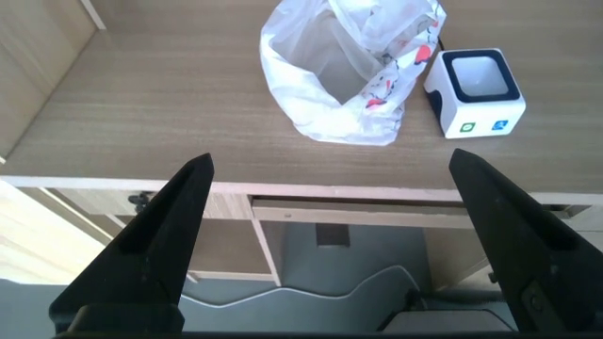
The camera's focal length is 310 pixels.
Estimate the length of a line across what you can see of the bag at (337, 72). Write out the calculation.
Real span ≈ 21.7 cm
Edge pixels: (264, 72), (421, 72)
Span in the image = 421 - 264 = 157 px
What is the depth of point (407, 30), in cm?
47.7
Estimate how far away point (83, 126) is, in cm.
44.2
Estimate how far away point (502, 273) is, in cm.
9.6
